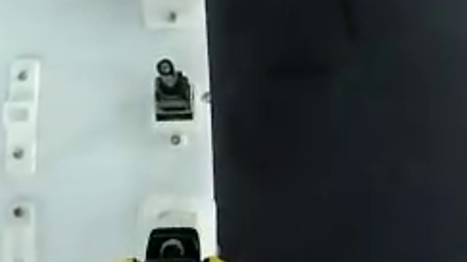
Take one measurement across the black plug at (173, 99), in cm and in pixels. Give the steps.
True size ≈ 2.5 cm
Edge pixels: (173, 64), (173, 120)
Size in pixels = 120 − 64 = 56 px
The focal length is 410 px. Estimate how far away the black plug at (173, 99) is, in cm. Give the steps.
Distance = focal length × true size / size in pixels = 410 × 2.5 / 56 = 18.3 cm
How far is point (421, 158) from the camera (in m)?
0.201
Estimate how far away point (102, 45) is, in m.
0.202
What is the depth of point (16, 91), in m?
0.195
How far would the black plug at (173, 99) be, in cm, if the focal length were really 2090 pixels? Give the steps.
Distance = focal length × true size / size in pixels = 2090 × 2.5 / 56 = 93.3 cm
